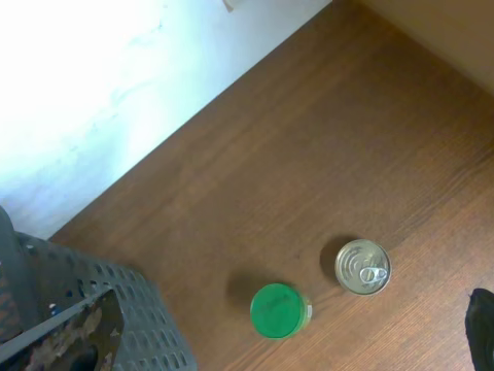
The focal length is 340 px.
<question>From this photo, how wide is the green-lidded jar?
Options: 6.9 centimeters | 3.5 centimeters</question>
<answer>6.9 centimeters</answer>
<question>Set the gripper width for the tin can at x=362, y=258: how wide is it?
Options: 10.3 centimeters | 7.3 centimeters</question>
<answer>7.3 centimeters</answer>
<question>distance camera the green-lidded jar
Options: 41.3 centimeters | 290.9 centimeters | 79.2 centimeters | 151.8 centimeters</question>
<answer>41.3 centimeters</answer>
